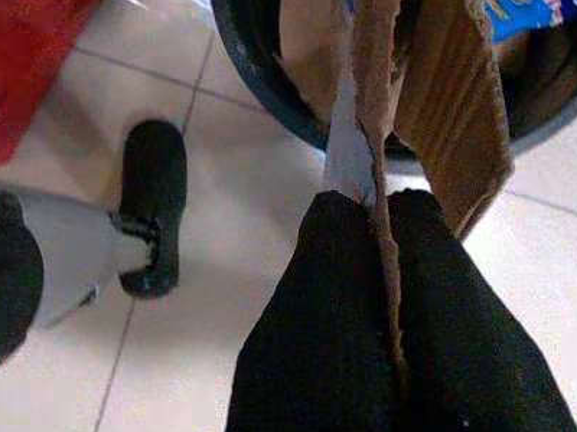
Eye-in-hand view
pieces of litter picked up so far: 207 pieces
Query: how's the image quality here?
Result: grainy and a bit blurry
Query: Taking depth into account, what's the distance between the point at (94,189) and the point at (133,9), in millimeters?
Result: 196
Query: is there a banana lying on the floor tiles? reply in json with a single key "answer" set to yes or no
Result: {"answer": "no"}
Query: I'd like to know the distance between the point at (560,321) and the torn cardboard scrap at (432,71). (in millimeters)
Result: 551
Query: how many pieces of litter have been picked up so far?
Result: 207 pieces of litter have been picked up so far.
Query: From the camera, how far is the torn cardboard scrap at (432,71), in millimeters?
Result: 115
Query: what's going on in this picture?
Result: a gripper with two black fingers is holding a piece of torn brown cardboard at a dark round bin on a light tiled floor.
